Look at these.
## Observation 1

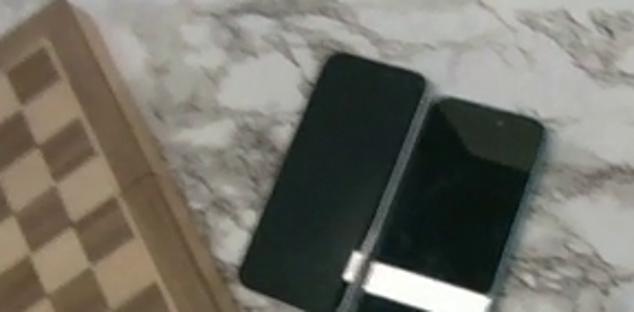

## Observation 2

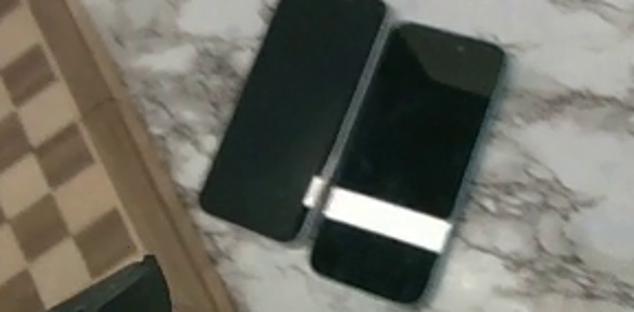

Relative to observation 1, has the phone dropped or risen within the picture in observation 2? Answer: risen
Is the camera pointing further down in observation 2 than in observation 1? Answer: yes
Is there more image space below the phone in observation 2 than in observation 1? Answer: yes
